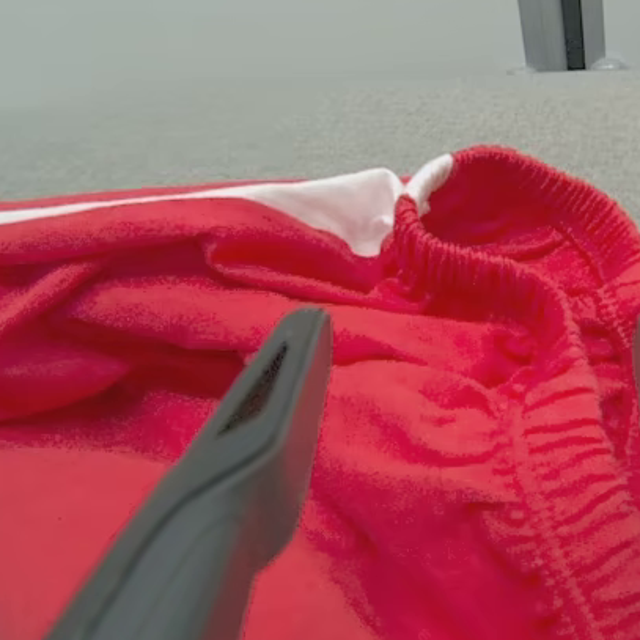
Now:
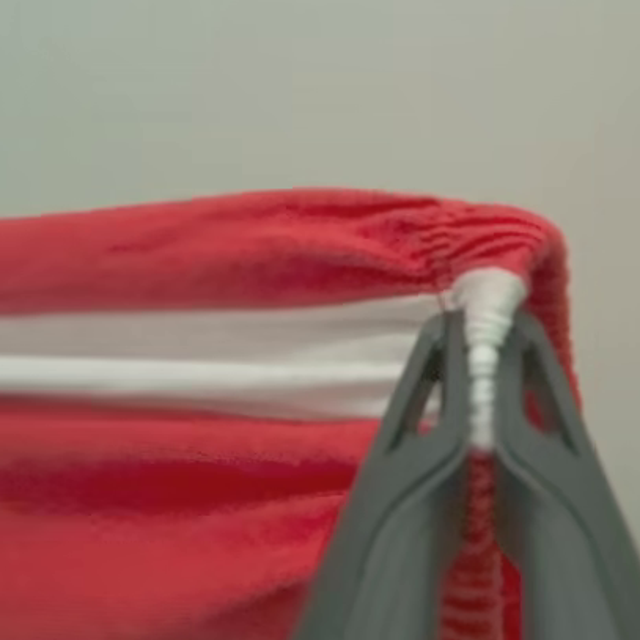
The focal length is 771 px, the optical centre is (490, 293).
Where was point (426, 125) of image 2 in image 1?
out of view
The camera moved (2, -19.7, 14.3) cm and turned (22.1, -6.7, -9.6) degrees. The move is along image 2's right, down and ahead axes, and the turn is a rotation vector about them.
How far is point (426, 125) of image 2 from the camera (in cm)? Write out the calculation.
Same point in image 1: out of view, so can't triangulate
Depth ~ 51.4 cm
